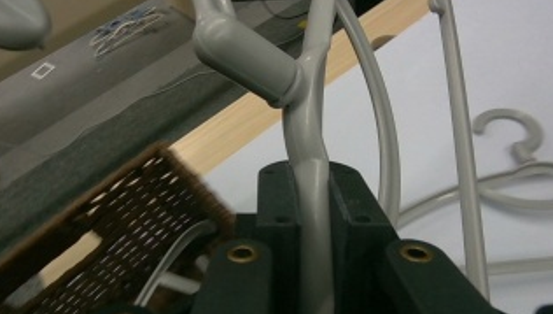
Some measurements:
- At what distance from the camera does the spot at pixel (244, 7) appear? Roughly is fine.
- The estimated depth of the spot at pixel (244, 7) from the camera is 1.75 m.
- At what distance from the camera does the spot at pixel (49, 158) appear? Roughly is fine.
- The estimated depth of the spot at pixel (49, 158) from the camera is 1.46 m.
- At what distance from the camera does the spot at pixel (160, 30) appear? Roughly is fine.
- The estimated depth of the spot at pixel (160, 30) from the camera is 1.85 m.
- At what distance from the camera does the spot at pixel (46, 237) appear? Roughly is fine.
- The estimated depth of the spot at pixel (46, 237) from the camera is 0.29 m.
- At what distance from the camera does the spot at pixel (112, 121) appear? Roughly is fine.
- The estimated depth of the spot at pixel (112, 121) from the camera is 1.51 m.
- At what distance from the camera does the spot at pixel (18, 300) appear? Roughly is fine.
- The estimated depth of the spot at pixel (18, 300) from the camera is 0.30 m.
